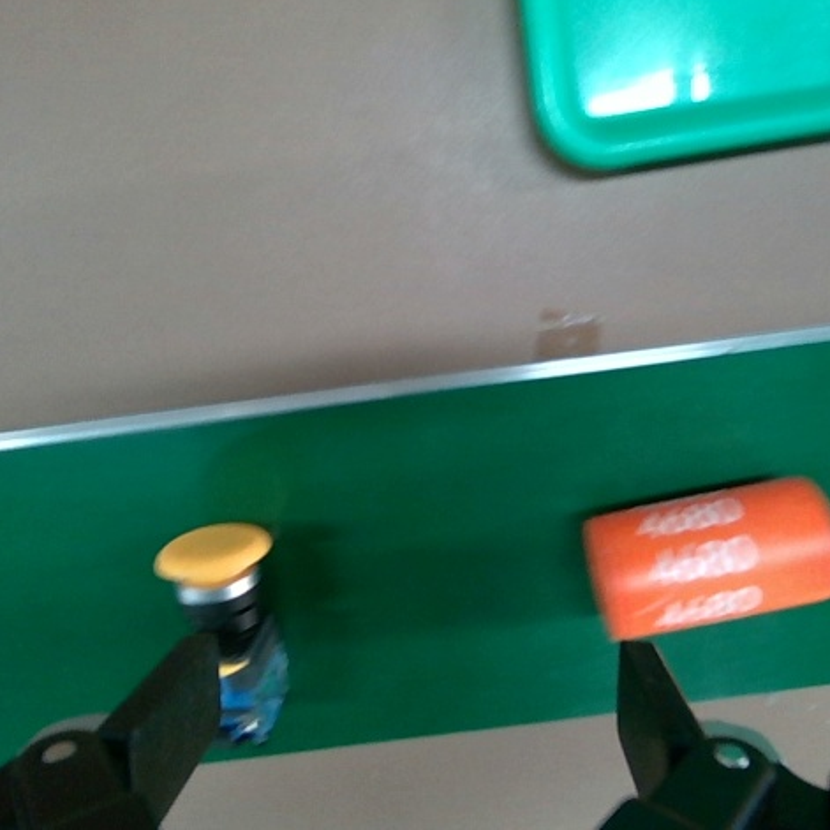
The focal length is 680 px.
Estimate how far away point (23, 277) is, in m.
0.308
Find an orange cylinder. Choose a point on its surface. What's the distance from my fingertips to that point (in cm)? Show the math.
Where the fingertips would meet: at (424, 658), depth ≈ 16.4 cm
Orange cylinder: at (753, 548), depth ≈ 23.2 cm
Forward = object depth − fingertip depth = 23.2 − 16.4 = 6.8 cm
Right of the fingertips ≈ 10.7 cm
Down from the fingertips ≈ -1.2 cm
Straight-line distance = √(forward² + right² + down²) = √(6.8² + 10.7² + (-1.2)²) = 12.7 cm
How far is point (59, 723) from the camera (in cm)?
27.8
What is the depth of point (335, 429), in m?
0.257
